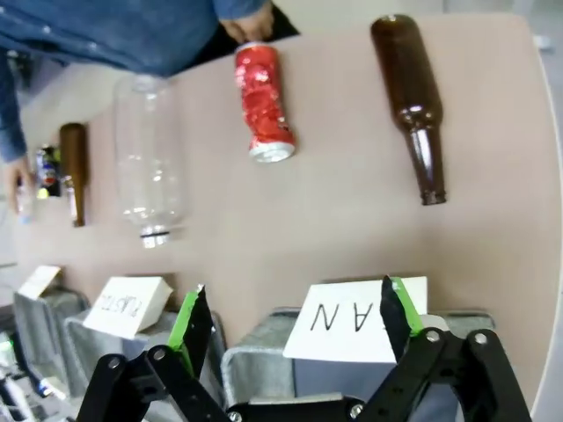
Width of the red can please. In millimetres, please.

43 mm

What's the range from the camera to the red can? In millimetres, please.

330 mm

